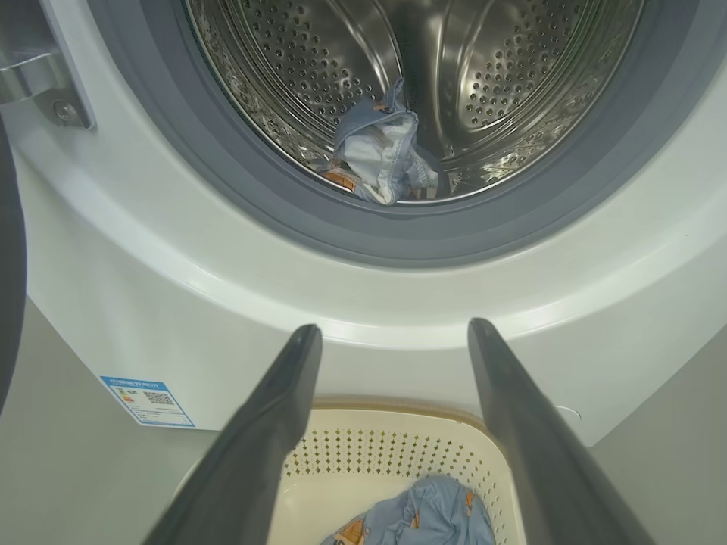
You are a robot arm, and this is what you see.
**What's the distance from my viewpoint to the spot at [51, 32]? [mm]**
About 191 millimeters

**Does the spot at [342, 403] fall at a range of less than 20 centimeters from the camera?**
No

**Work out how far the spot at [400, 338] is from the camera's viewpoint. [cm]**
About 32.3 centimeters

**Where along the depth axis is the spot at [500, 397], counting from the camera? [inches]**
About 3.1 inches

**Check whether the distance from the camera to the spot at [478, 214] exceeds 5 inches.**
Yes

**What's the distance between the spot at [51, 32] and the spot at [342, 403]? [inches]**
About 13.3 inches

